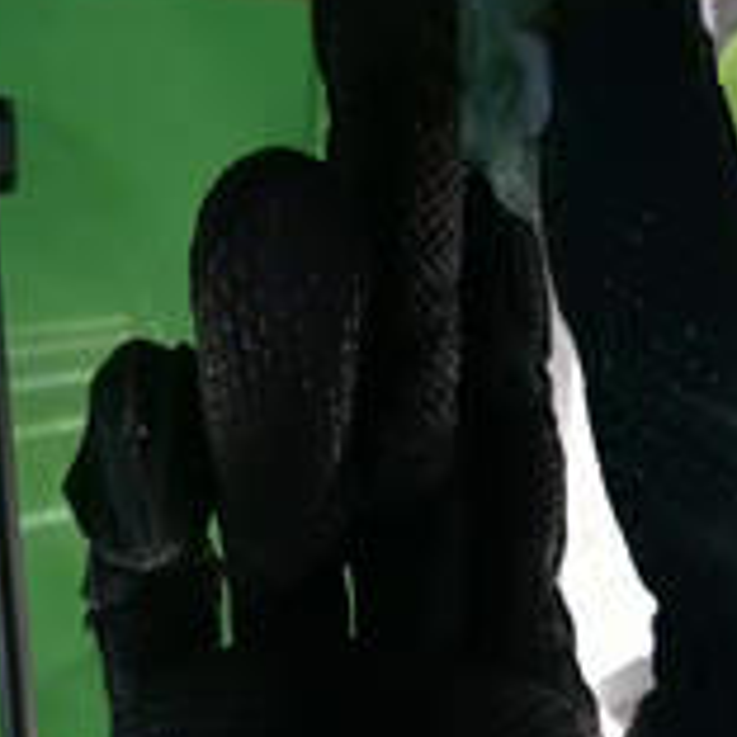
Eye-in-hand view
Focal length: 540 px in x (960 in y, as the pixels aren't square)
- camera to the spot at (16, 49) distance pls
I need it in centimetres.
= 95.2
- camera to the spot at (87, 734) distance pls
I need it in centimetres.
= 108.2
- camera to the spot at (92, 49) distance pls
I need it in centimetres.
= 100.6
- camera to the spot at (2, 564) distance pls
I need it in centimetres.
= 31.8
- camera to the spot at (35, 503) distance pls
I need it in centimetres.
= 100.7
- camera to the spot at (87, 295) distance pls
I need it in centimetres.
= 103.7
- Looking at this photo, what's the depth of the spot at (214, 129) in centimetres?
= 113.6
